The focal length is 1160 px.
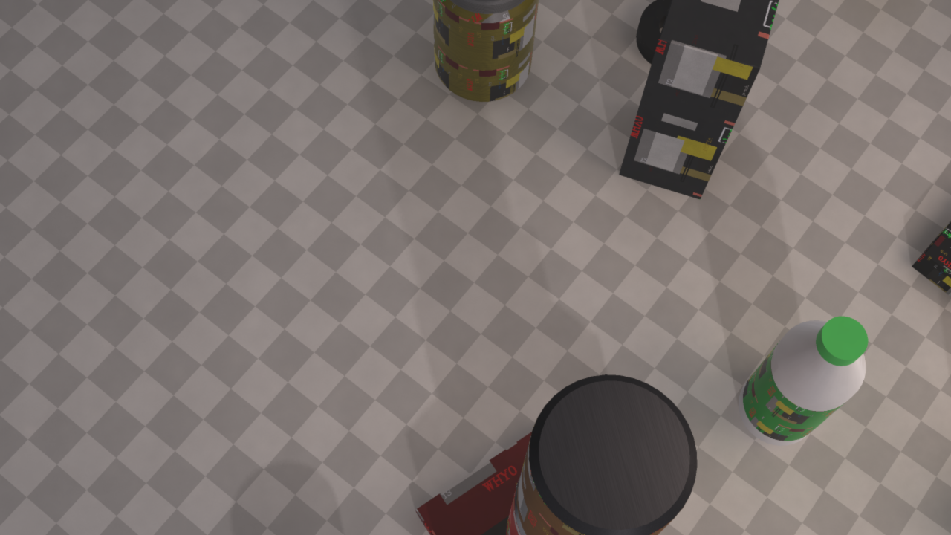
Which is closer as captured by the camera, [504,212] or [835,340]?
[835,340]

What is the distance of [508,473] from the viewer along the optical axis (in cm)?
86.4

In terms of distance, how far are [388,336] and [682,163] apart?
0.27 metres

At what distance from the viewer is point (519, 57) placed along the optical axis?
0.95 metres

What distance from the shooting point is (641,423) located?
510 millimetres

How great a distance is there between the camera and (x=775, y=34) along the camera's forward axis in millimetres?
1034

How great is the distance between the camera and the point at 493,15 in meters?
0.89

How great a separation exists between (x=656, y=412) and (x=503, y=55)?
486 mm

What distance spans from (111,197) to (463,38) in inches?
12.61

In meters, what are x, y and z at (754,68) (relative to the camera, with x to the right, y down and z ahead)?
(0.189, -0.134, 0.783)

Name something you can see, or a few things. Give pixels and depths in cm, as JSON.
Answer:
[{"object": "can", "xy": [606, 461], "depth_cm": 50.3}]

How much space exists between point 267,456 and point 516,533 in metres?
0.32

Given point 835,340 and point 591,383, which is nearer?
point 591,383

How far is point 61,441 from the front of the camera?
2.895ft

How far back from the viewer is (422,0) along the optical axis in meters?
1.04

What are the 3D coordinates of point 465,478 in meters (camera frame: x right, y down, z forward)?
(-0.007, 0.157, 0.862)

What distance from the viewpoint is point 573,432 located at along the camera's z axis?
50.8cm

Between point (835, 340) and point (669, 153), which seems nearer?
point (835, 340)
